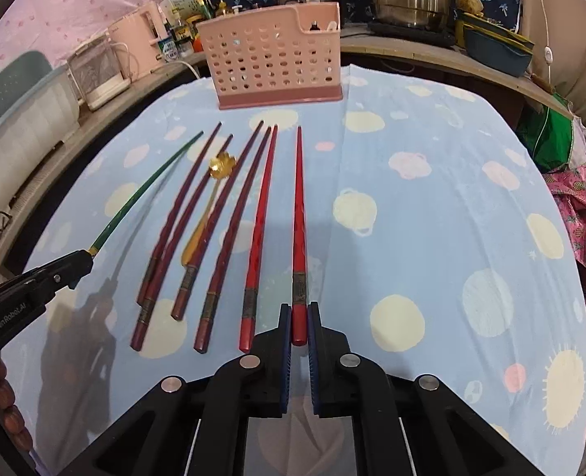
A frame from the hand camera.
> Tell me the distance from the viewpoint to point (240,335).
Around 14.3 cm.
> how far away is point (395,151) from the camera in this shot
Around 22.9 cm.
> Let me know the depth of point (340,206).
Around 19.3 cm.
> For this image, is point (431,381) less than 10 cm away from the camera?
Yep.
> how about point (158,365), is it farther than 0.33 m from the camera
Nope.
